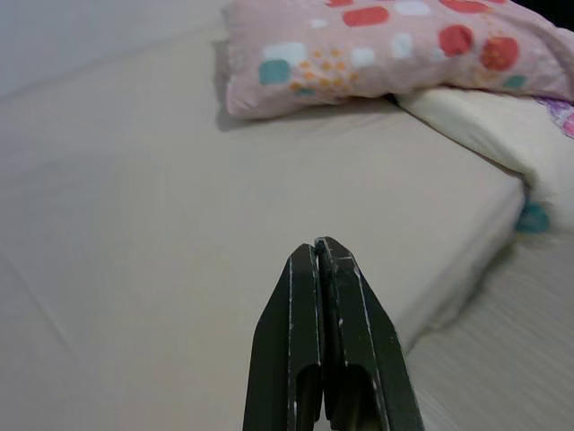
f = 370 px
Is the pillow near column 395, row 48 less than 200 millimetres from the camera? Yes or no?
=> no
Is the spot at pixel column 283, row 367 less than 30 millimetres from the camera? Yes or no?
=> no
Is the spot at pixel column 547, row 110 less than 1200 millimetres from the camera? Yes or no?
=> yes
